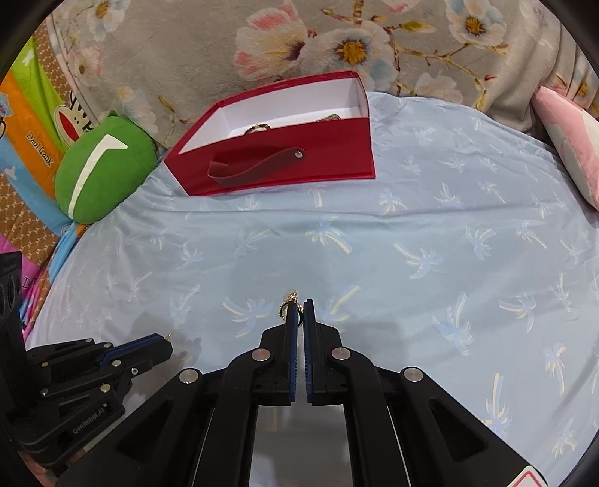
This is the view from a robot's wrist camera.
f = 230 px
Which one is closer up, the surface at (187,129) or the surface at (257,339)?
a) the surface at (257,339) b) the surface at (187,129)
Answer: a)
Tell me the distance from the camera to the surface at (394,88).
a) 0.423 meters b) 0.194 meters c) 0.924 meters d) 0.089 meters
Answer: a)
Tell me the distance from the camera to the surface at (170,335).
a) 0.143 meters b) 0.099 meters c) 0.204 meters
Answer: c)
